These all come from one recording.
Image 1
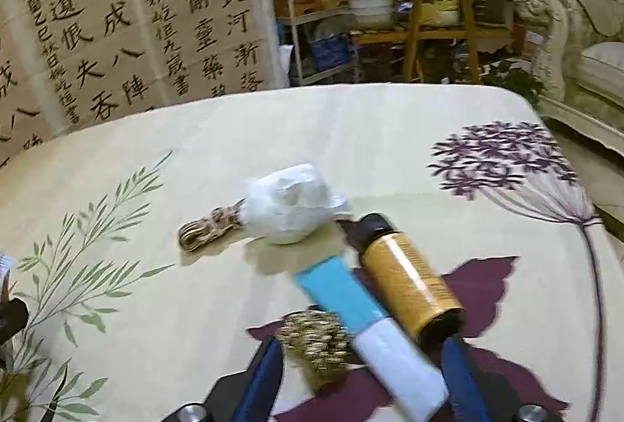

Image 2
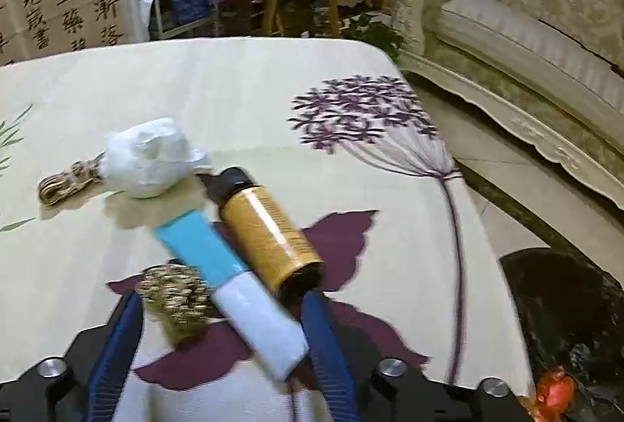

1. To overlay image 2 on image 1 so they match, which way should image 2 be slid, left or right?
Right
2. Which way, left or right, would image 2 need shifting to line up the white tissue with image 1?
Right
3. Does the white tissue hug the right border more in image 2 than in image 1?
No
